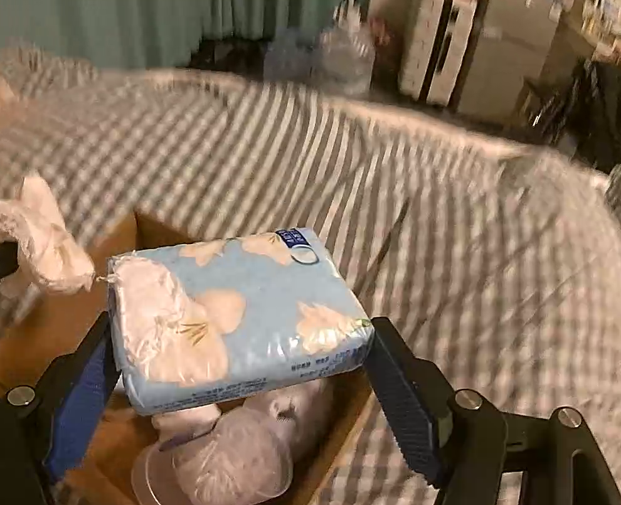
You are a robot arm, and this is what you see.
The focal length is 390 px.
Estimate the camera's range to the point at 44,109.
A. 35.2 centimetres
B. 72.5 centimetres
A
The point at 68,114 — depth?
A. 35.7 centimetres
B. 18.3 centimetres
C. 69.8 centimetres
A
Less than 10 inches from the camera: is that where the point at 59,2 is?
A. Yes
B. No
B
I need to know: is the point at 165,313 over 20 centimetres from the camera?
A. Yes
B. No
B
